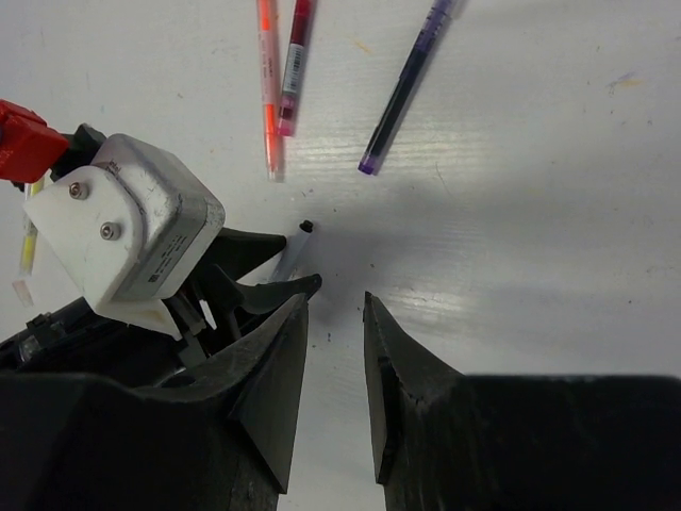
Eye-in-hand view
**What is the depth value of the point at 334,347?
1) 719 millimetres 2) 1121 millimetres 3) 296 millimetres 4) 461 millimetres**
3

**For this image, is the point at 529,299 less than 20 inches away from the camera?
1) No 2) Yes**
2

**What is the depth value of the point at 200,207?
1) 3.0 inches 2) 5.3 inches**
2

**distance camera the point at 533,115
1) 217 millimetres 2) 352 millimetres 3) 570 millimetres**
1

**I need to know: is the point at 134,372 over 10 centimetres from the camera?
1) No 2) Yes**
2

